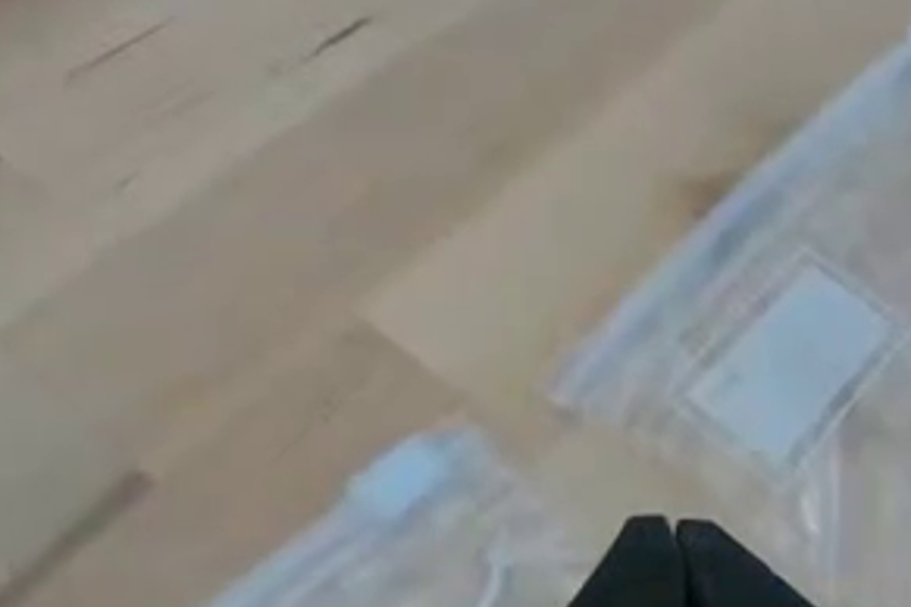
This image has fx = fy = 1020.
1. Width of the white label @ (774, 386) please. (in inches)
roughly 0.9 in
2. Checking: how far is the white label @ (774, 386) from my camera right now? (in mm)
roughly 193 mm
